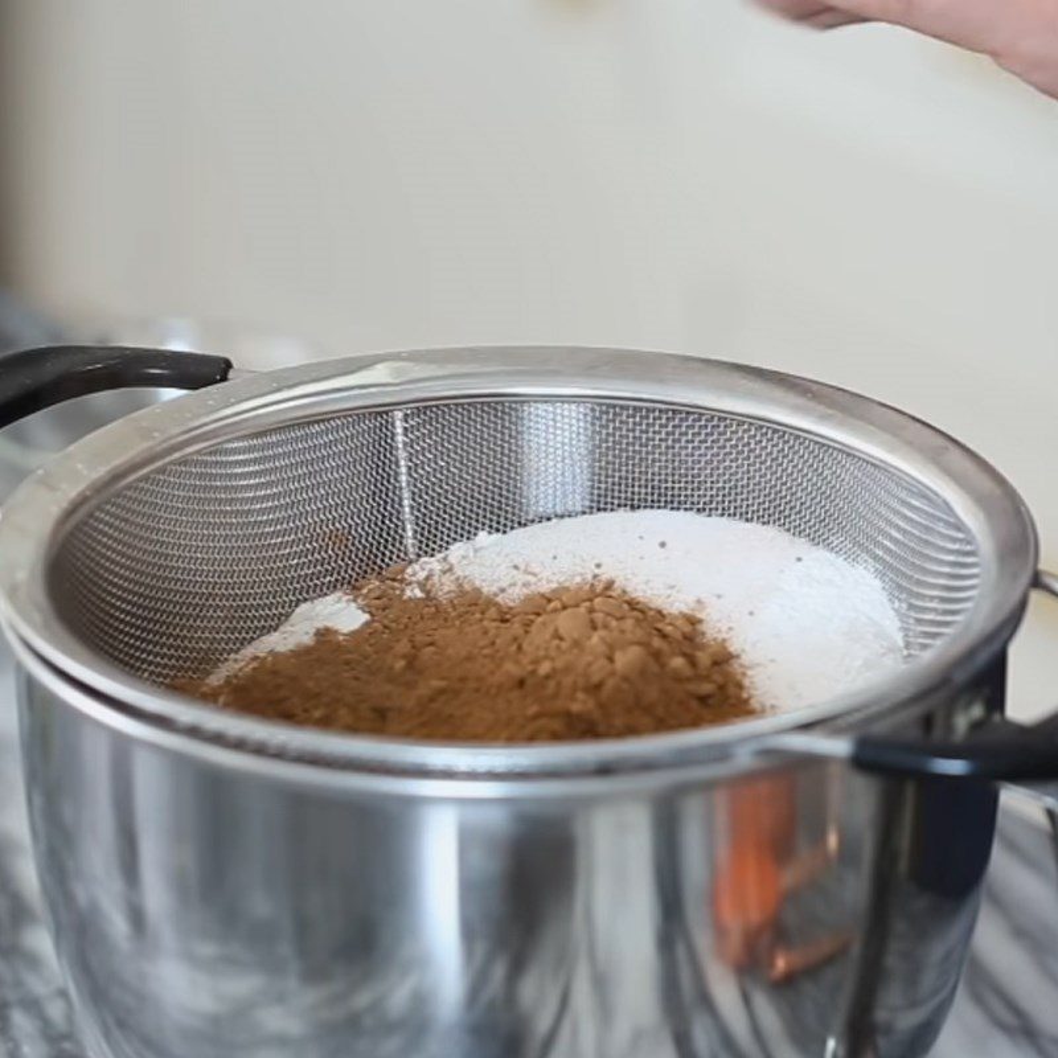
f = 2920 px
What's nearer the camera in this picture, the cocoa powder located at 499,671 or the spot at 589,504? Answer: I'd say the cocoa powder located at 499,671.
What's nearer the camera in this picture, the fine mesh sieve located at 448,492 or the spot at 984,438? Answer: I'd say the fine mesh sieve located at 448,492.
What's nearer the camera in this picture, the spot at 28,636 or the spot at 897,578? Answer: I'd say the spot at 28,636.
